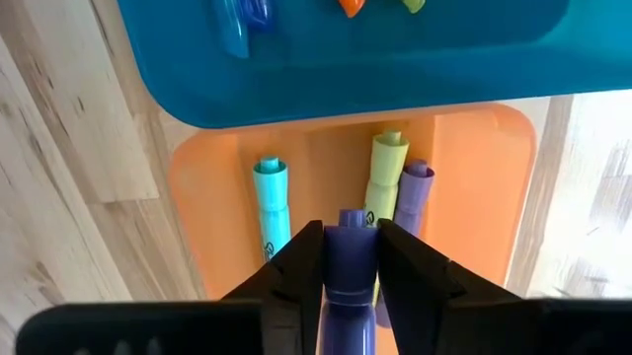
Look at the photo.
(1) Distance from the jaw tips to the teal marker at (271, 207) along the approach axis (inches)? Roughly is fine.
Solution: 3 inches
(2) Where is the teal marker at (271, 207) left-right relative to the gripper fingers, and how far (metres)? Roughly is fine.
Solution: 0.04 metres left
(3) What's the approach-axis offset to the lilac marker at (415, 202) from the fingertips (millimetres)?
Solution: 64 millimetres
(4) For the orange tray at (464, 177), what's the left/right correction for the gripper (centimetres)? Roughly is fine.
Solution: 7 centimetres right
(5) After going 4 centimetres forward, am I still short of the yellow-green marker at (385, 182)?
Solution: yes
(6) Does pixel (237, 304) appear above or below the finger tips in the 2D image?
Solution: below
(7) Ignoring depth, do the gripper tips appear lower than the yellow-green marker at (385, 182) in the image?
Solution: yes
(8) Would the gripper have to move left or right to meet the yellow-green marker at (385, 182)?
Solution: right
